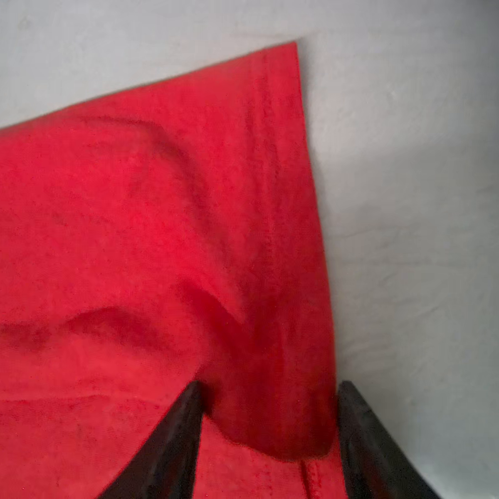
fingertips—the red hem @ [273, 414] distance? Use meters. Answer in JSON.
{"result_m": 0.012}
